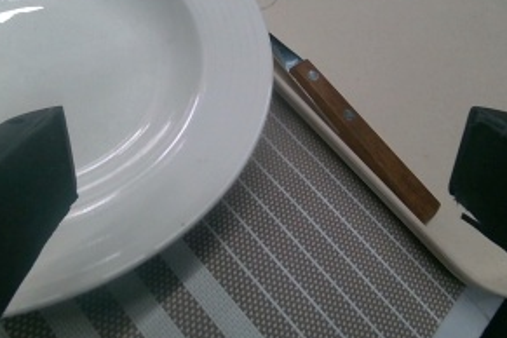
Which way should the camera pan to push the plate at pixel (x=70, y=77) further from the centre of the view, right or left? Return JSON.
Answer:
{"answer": "right"}
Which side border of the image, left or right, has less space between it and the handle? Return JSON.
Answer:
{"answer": "right"}
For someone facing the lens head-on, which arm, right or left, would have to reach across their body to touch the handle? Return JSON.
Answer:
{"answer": "right"}
